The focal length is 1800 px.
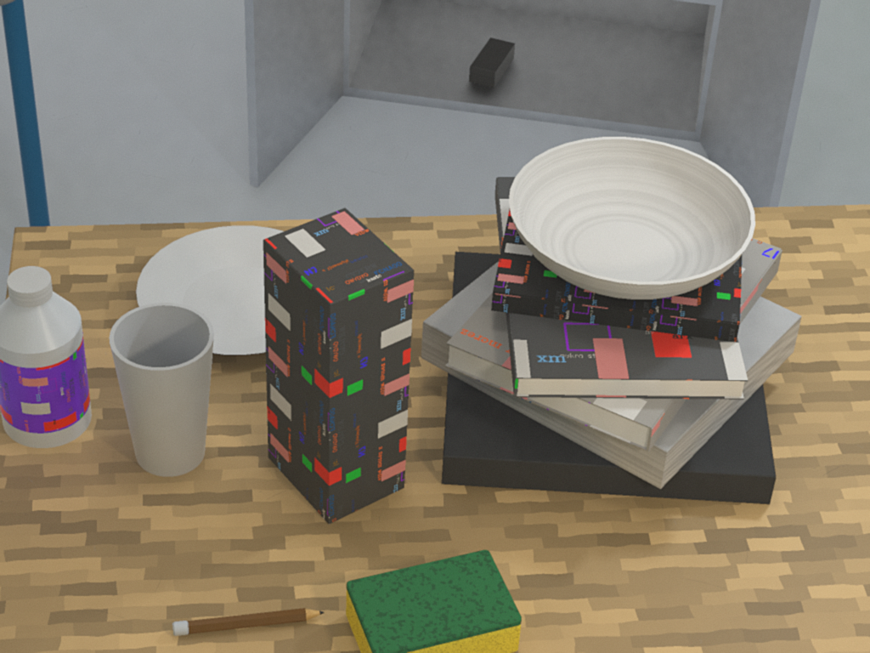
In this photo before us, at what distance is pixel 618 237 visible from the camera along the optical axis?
132.5cm

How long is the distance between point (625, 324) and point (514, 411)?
11.0 cm

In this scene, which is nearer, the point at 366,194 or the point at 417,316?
the point at 417,316

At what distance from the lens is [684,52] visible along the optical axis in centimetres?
297.6

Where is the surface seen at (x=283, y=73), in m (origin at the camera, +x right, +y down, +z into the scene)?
(-0.221, -0.369, 2.623)

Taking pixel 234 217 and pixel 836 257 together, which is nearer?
pixel 836 257

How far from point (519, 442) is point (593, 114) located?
62.65 inches

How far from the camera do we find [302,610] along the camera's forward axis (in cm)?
119.8

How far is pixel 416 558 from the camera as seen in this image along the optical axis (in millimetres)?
1250

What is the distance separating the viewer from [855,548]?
1274mm

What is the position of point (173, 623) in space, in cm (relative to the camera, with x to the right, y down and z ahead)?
(-17.2, 19.6, 118.4)

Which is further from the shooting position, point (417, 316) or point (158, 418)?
point (417, 316)

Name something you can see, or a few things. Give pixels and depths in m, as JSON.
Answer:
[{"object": "box", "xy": [337, 362], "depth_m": 1.175}, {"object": "bowl", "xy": [631, 216], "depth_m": 1.345}]

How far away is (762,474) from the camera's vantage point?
50.61 inches

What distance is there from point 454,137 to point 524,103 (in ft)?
0.446

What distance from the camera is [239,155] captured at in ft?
8.951

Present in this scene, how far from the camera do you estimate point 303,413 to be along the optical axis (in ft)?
4.051

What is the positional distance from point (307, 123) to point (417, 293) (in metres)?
1.338
